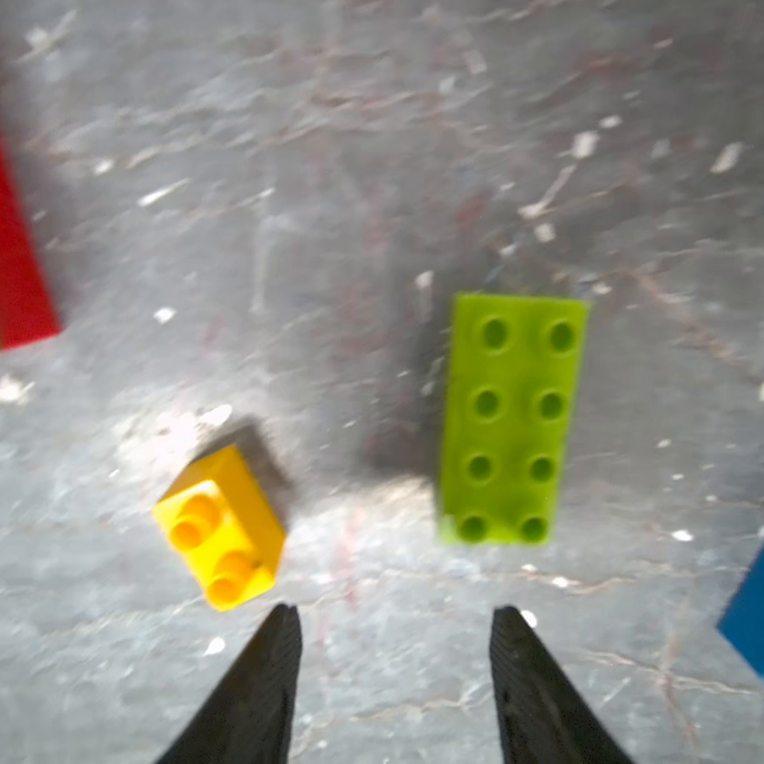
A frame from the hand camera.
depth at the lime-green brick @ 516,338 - 10.4 cm
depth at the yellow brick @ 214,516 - 10.4 cm
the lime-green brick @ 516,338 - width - 3.1 cm
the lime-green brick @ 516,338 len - 6.0 cm
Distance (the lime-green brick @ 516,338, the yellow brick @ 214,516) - 8.2 cm
